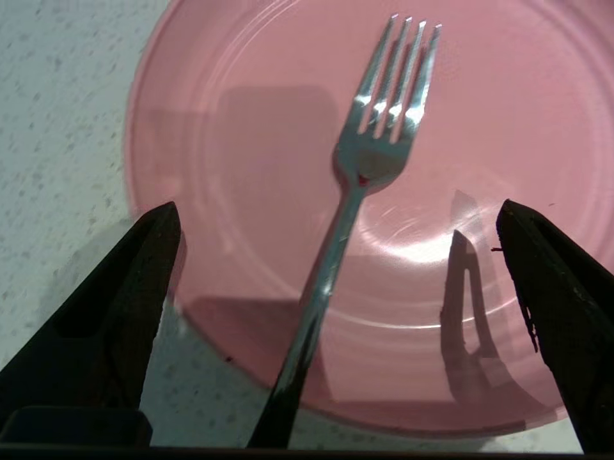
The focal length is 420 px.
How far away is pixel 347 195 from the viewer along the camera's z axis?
0.144m

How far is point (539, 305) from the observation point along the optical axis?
0.266 feet

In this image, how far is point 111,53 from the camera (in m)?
0.174

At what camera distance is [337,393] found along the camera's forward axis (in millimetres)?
126

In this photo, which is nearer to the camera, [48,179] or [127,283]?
[127,283]

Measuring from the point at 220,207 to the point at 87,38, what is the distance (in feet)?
0.330

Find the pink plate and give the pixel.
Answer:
[559, 127]

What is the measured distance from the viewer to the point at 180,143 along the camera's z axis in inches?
5.76

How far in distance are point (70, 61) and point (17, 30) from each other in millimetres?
30

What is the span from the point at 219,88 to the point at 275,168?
0.037 metres

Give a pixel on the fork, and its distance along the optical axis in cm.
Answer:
(336, 255), 14.0 cm

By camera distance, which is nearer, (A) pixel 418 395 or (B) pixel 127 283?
(B) pixel 127 283

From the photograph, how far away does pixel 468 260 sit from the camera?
5.68 inches

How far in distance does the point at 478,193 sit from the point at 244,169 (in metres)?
0.084

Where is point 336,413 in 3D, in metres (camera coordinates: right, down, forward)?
(0.008, 0.053, 0.120)

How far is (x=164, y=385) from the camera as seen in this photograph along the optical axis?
151mm

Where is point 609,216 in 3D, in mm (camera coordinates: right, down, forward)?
(102, -4, 141)

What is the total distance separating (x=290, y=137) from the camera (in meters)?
0.153

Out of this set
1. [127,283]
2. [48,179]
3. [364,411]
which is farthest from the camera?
[48,179]
